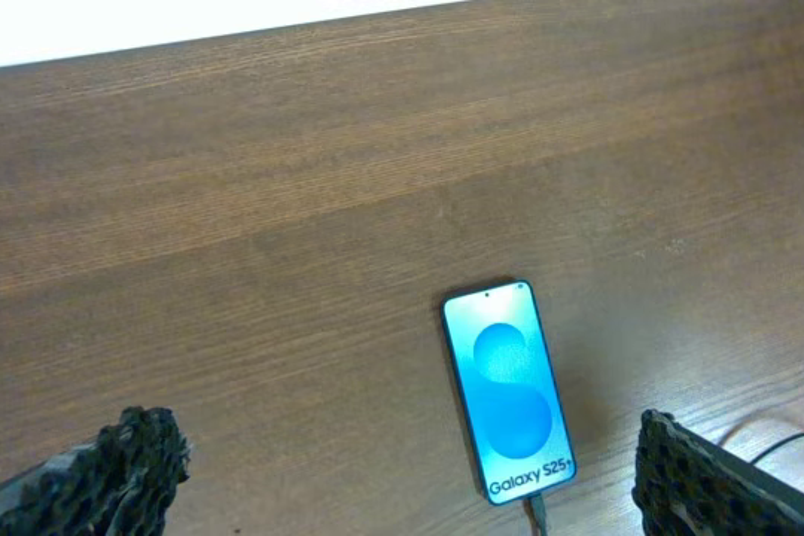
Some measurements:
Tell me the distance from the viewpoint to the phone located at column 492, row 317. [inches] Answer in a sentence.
The camera sees the phone located at column 492, row 317 at a depth of 14.6 inches.
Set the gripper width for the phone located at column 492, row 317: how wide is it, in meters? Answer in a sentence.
The phone located at column 492, row 317 has a width of 0.075 meters.
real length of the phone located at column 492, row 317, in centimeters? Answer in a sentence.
The estimated length of the phone located at column 492, row 317 is 15.7 centimeters.
